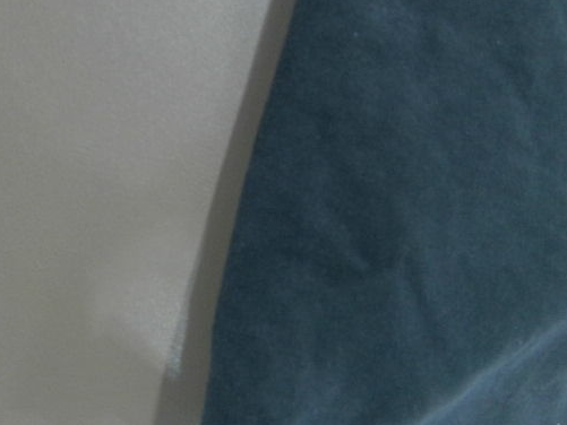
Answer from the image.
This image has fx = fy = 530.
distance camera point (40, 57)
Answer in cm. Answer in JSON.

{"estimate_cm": 12.8}

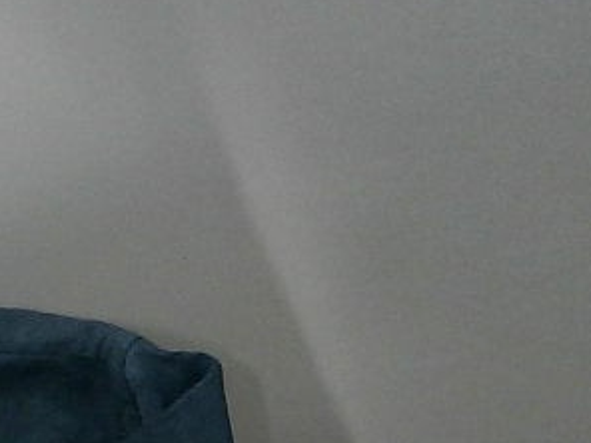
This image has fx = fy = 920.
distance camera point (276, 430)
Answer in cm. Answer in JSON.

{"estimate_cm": 30.3}

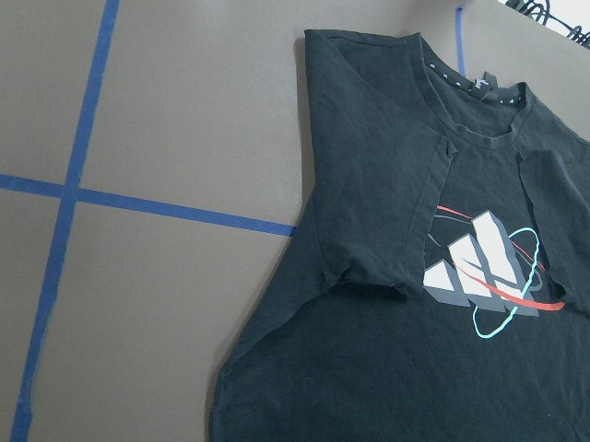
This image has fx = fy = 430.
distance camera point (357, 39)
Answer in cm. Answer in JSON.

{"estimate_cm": 46.8}

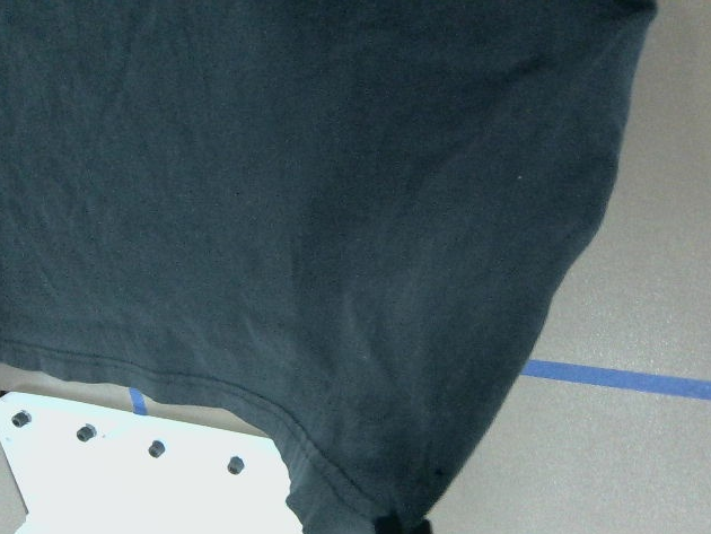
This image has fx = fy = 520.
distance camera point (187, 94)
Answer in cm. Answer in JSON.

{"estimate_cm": 25.8}

